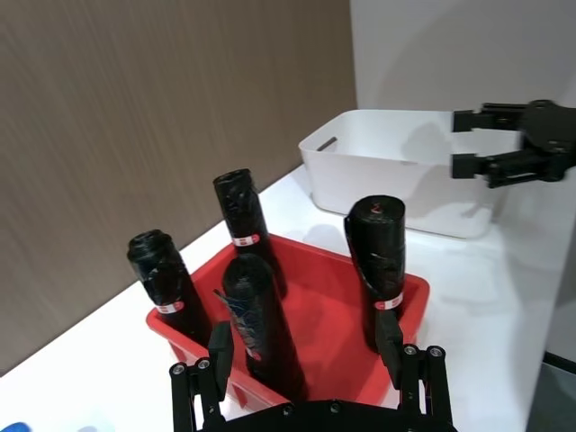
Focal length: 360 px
1. Range to the spot at <301, 209>?
639 mm
2. Range to the spot at <324, 256>?
405 mm
3. Range to the spot at <404, 73>?
817 mm
4. Range to the spot at <328, 128>?
638 mm
5. Range to the spot at <8, 218>?
402 mm
6. Range to the spot at <377, 353>?
353 mm
